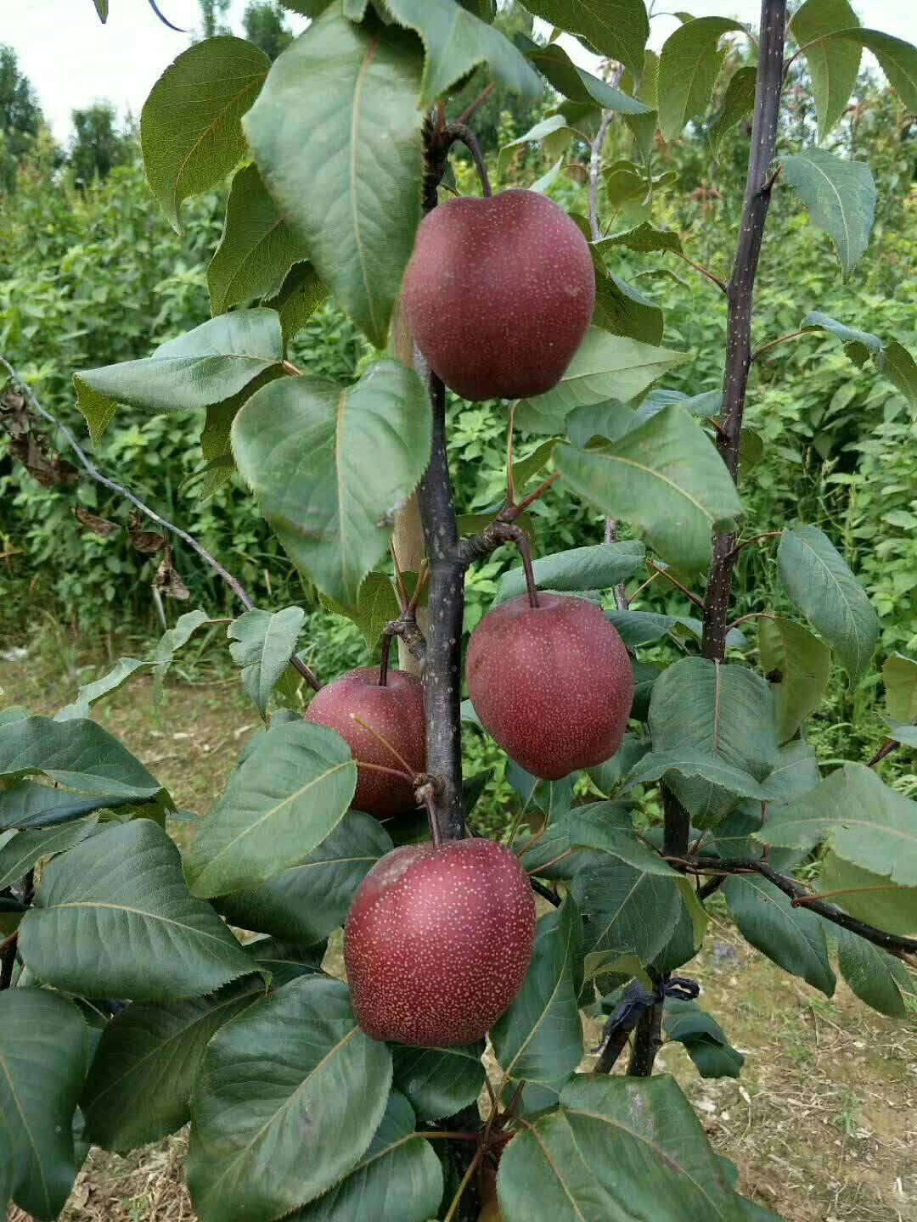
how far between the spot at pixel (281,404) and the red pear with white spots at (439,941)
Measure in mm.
Estimated: 216 mm.
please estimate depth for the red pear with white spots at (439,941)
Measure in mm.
The depth is 599 mm.
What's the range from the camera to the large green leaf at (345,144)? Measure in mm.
It's roughly 514 mm from the lens.
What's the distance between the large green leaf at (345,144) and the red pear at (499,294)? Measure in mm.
~88 mm
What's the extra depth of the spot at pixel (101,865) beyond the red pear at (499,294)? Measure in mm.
It's 98 mm farther away.
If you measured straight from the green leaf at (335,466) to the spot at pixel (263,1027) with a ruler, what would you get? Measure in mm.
Roughly 256 mm.
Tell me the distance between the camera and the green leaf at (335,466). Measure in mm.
543 mm.
